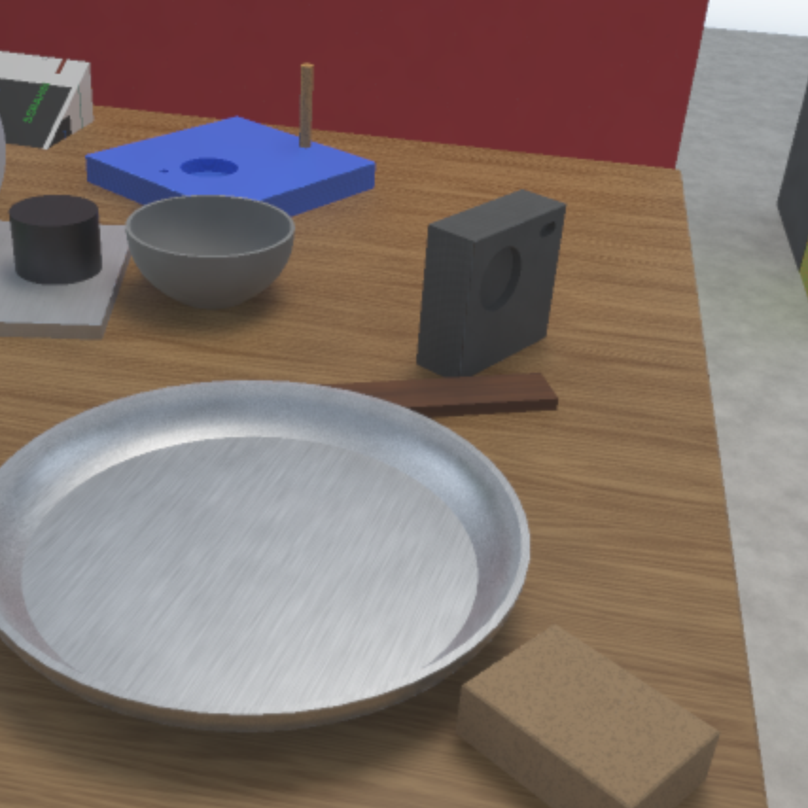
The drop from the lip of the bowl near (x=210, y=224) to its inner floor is 1.5 inches.
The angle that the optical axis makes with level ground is 30°.
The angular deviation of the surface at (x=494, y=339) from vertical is 0°.
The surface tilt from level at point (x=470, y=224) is 0°.
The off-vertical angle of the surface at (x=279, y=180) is 90°.
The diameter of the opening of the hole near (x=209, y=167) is 1.6 inches.
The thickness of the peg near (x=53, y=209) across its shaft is 2.0 inches.
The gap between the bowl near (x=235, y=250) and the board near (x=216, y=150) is 1.5 inches.
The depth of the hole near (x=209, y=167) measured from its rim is 0.4 inches.
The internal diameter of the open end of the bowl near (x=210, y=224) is 3.6 inches.
